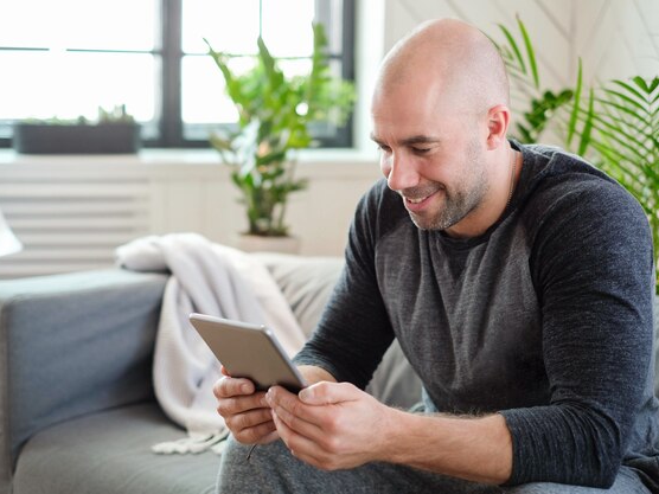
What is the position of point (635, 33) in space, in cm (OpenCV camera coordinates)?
(93, -65, 325)

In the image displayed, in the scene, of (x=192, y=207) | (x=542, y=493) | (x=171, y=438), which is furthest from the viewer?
(x=192, y=207)

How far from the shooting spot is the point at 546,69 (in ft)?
12.2

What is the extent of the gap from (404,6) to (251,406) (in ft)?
7.67

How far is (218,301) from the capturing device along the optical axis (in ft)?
7.99

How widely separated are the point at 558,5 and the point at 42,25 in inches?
69.4

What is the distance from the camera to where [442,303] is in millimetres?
1693

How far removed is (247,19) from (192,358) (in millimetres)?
1796

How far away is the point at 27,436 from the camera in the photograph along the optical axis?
221cm

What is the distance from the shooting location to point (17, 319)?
7.06ft

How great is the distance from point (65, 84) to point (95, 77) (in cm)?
10

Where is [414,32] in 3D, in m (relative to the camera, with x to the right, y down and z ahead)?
(0.13, -0.32, 1.60)

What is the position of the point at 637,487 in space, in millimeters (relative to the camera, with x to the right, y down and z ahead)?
(426, 333, 1488)

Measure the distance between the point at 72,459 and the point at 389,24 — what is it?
204cm

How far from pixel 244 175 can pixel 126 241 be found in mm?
488

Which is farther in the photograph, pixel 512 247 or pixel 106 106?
pixel 106 106

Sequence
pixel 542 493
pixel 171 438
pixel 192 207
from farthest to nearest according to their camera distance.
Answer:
pixel 192 207 → pixel 171 438 → pixel 542 493

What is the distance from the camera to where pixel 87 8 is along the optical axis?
144 inches

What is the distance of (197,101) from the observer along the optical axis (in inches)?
150

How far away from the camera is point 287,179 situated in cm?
344

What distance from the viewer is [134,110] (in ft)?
12.3

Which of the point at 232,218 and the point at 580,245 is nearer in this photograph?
the point at 580,245

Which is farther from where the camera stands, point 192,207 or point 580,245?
point 192,207
